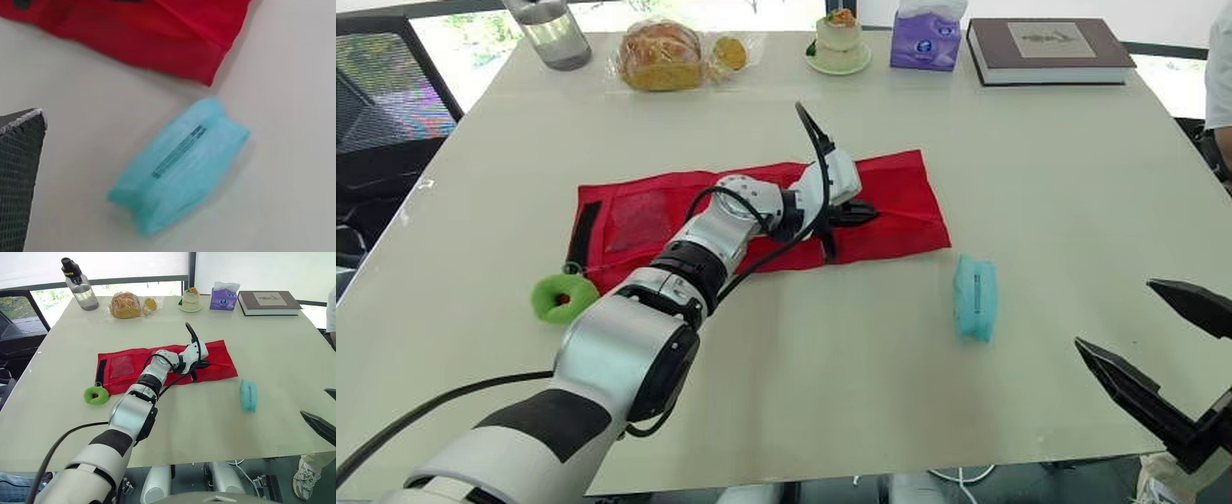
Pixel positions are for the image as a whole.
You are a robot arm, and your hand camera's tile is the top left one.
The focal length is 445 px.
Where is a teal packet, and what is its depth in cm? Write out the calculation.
Location: (182, 161)
Edge pixels: (153, 139), (209, 196)
Size in the image = √((209 − 153)² + (196 − 139)²) = 80 px
Actual size ≈ 5.1 cm
Distance from the camera = focal length × actual size / size in the image = 445 × 5.1 / 80 = 28.4 cm
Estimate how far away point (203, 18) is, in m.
0.39
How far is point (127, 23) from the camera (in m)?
0.37
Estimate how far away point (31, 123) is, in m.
0.09
